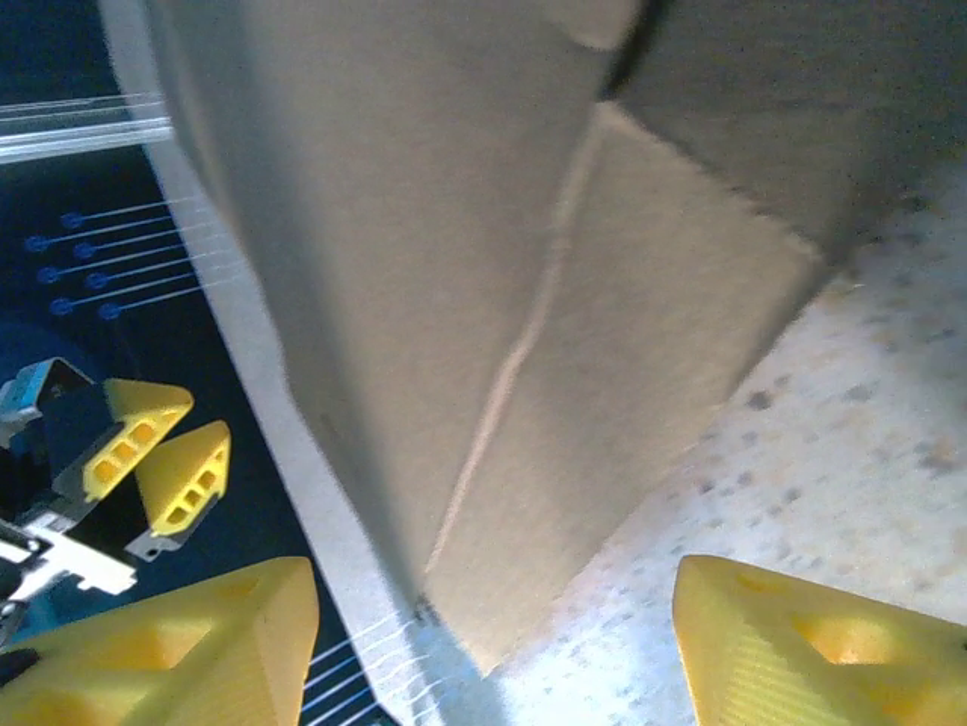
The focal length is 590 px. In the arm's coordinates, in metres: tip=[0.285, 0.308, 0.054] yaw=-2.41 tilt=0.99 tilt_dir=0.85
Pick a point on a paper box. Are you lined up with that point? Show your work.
Paper box: at (605, 394)
Spot straight below the gripper: (681, 481)
Gap right in the picture ≈ -0.021 m
Gap up in the picture ≈ 0.009 m
Picture right, in the arm's axes = (cos(yaw), sin(yaw)) = (cos(-2.41), sin(-2.41)) = (-0.744, -0.668)
Picture up, in the arm's axes = (-sin(yaw), cos(yaw)) = (0.668, -0.744)
Move = gap right × picture right + gap up × picture up = -0.021 × (-0.744, -0.668) + 0.009 × (0.668, -0.744) = (0.022, 0.007) m
New position = tip + move = (0.285, 0.308) + (0.022, 0.007) = (0.307, 0.315) m
Length of the move = √(0.022² + 0.007²) = 0.023 m
Lined up (within 0.02 m)? 0.023 ≥ 0.02, so no
